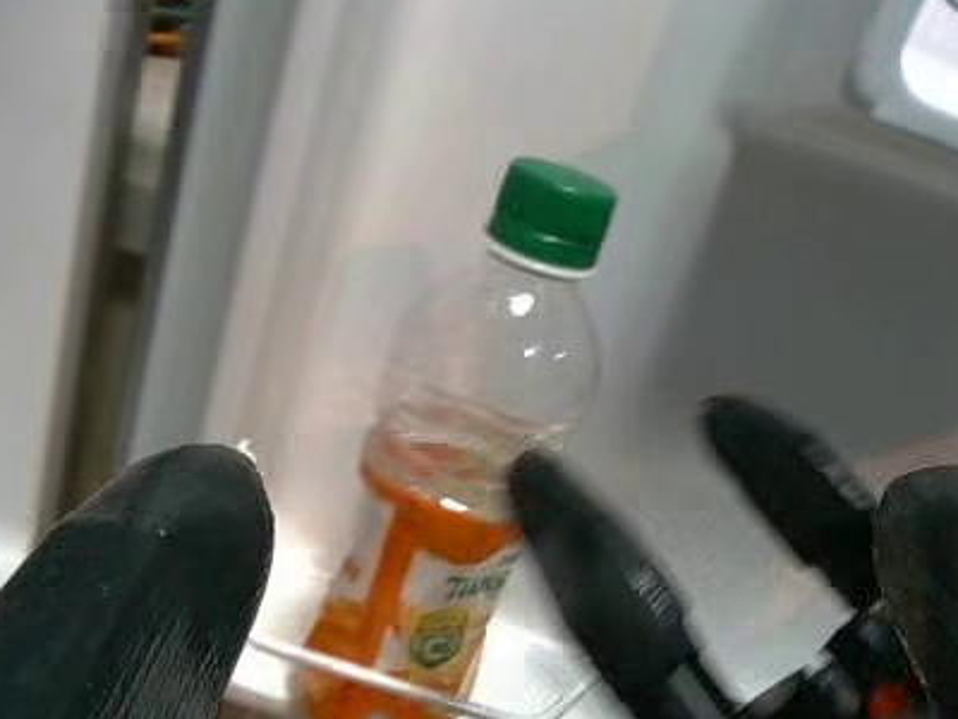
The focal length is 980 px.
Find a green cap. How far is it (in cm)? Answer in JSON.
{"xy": [552, 214], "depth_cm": 24.0}
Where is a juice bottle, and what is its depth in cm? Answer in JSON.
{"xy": [494, 360], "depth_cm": 27.8}
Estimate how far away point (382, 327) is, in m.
0.338
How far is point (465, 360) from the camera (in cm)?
28.0
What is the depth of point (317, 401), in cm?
35.4
